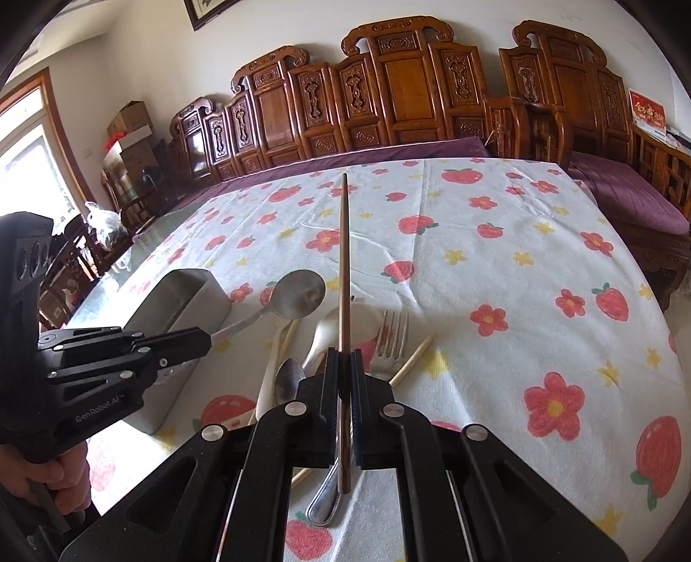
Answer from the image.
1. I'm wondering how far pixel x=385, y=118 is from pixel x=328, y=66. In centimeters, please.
40.4 centimeters.
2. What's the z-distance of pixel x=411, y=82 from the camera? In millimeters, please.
869 millimeters.
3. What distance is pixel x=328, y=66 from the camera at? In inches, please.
36.9 inches.
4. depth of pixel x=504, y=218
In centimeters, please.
30.4 centimeters.
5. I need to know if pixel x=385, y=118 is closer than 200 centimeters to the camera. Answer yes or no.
Yes.
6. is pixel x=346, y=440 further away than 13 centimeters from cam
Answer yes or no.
No.
